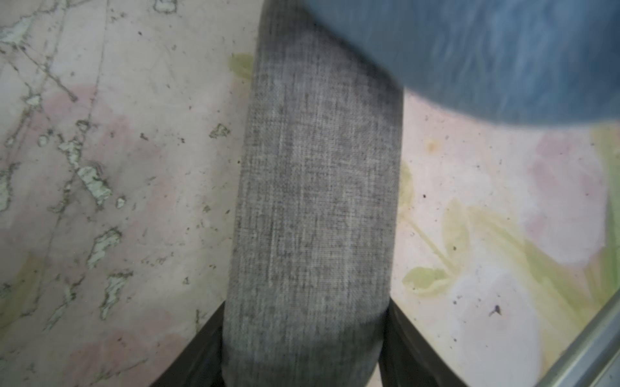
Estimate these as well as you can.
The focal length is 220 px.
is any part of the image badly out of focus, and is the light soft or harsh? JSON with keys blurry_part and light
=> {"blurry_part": "blue object at the top right", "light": "soft"}
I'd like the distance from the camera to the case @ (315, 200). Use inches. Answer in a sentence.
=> The depth at the case @ (315, 200) is 2.6 inches.
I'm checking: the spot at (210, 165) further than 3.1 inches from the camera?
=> yes
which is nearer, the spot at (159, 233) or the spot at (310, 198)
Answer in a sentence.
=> Comparing the spot at (159, 233) with the spot at (310, 198), the nearer to the camera is the spot at (310, 198).
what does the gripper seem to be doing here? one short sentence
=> It seems to be picking up or putting down a long grey fabric-covered case.
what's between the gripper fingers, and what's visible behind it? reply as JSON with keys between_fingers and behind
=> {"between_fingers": "long grey fabric-covered object", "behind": "worn pale surface with a faded floral pattern"}
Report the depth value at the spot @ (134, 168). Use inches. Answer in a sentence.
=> The spot @ (134, 168) appears at a camera distance of 3.9 inches.
